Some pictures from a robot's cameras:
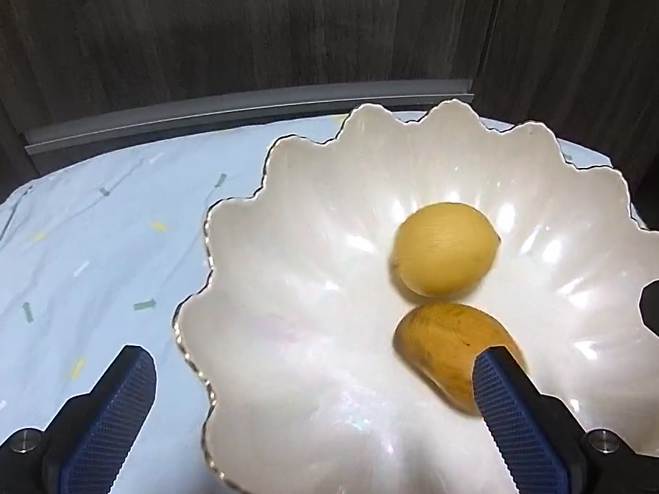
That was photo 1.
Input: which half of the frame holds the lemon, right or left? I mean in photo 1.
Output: right
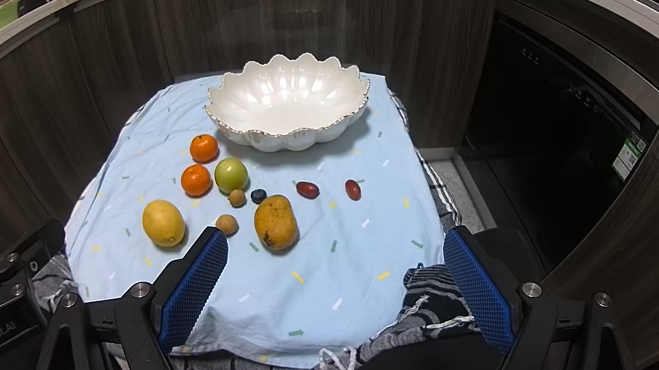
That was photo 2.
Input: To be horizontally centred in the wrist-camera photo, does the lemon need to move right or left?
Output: right
